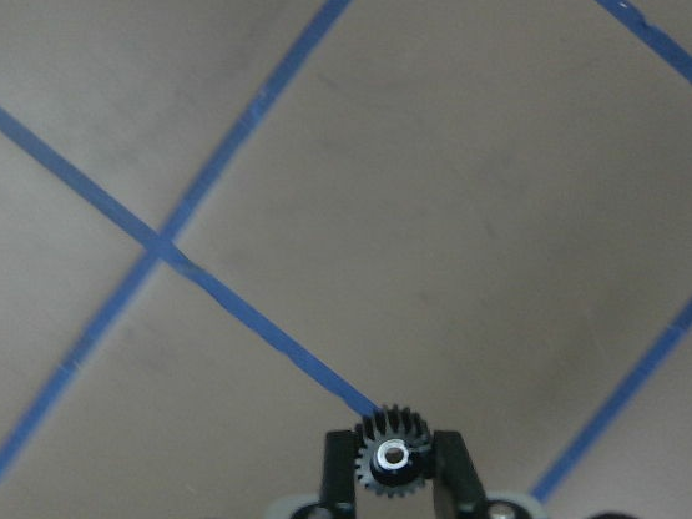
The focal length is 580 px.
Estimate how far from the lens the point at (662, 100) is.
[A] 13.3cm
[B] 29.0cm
B
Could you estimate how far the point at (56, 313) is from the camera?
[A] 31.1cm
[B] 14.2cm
A
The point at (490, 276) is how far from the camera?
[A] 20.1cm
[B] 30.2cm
B
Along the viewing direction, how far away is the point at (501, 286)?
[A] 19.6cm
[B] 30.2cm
B
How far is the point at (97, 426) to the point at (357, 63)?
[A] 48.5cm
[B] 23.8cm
B
